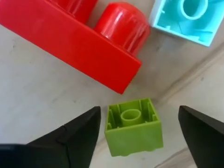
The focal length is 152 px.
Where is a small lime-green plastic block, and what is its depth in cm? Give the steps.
Location: (133, 126)
Edge pixels: (104, 133), (160, 121)
Apparent size = √((160 − 104)² + (133 − 121)²) = 57 px
Actual size ≈ 3.3 cm
Distance from the camera = focal length × actual size ÷ apparent size = 152 × 3.3 ÷ 57 = 8.8 cm
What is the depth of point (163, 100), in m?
0.11
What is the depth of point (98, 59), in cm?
6.8
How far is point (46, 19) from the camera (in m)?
0.06
